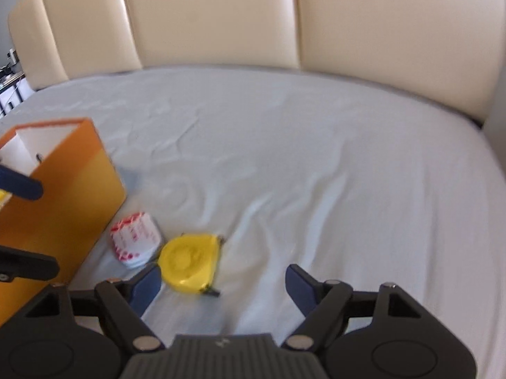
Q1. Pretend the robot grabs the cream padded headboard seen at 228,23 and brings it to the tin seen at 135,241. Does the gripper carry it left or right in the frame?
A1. left

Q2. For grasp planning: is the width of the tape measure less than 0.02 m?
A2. Nope

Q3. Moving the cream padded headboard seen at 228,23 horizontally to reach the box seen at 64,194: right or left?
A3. left

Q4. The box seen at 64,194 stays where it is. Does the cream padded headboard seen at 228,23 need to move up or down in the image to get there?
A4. down

